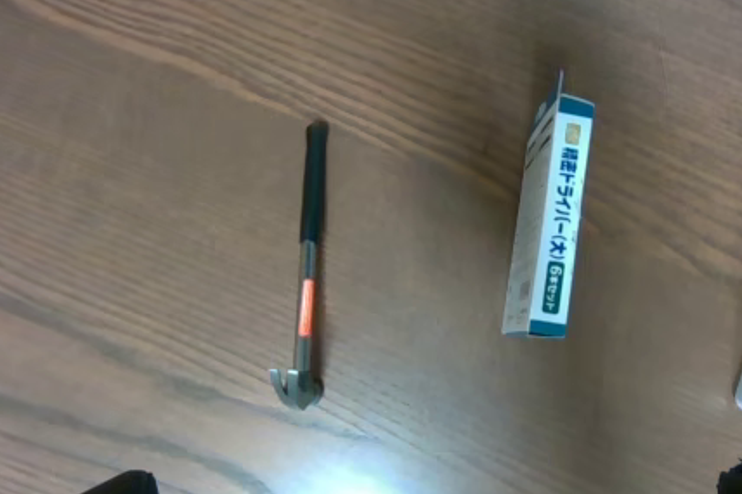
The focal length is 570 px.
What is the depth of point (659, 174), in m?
0.390
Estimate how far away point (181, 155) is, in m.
0.380
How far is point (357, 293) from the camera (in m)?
0.375
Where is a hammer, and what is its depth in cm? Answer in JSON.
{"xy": [300, 389], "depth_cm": 31.9}
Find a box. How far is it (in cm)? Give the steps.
Position in the image: (546, 233)
Edges: (533, 334), (565, 94)
Size in the image = √((565 − 533)² + (334 − 94)²) = 242 px
Real size ≈ 13.4 cm
Depth = focal length × real size ÷ size in the image = 570 × 13.4 ÷ 242 = 31.6 cm
